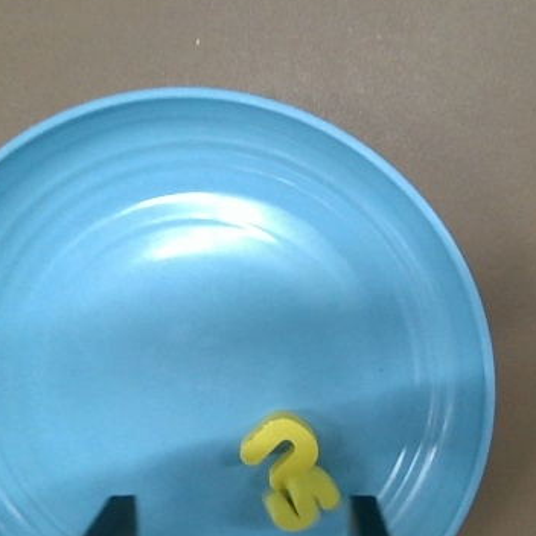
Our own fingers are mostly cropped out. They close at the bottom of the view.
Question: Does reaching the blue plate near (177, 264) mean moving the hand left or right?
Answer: Confirmed: left.

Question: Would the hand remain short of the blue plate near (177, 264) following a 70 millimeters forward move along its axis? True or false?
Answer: false

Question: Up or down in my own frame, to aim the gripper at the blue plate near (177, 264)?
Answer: Go up.

